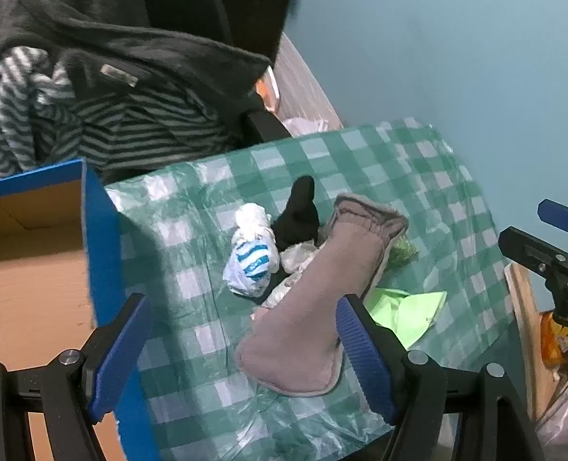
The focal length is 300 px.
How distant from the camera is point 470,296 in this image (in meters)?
0.366

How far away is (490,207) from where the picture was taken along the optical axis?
1.425 ft

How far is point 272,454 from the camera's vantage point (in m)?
0.245

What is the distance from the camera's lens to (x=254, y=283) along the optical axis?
0.872ft

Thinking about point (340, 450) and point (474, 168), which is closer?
point (340, 450)

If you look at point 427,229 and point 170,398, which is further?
point 427,229

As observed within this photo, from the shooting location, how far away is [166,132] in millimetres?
490

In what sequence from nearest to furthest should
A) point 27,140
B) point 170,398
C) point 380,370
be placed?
1. point 380,370
2. point 170,398
3. point 27,140

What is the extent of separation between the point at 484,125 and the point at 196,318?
0.525 m

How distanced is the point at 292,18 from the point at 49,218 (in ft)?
3.277

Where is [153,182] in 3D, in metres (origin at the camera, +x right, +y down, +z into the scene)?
(-0.152, -0.057, 0.321)

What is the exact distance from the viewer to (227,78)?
0.421 meters

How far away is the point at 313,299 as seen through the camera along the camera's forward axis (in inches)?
9.60

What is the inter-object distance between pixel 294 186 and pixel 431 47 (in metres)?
0.448

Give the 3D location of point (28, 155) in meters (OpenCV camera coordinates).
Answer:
(-0.404, -0.119, 0.333)

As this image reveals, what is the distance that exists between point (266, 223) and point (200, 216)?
0.079 m

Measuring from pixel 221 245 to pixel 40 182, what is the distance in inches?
7.82

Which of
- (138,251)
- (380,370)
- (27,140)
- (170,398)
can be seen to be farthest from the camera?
(27,140)

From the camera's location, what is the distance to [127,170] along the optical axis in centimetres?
50.4

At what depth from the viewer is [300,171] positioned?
375 mm

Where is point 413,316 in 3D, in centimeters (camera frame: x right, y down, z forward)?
(14.8, 9.7, 30.5)

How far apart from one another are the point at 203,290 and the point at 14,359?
24.6 cm

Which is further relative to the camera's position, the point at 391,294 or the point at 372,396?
the point at 391,294
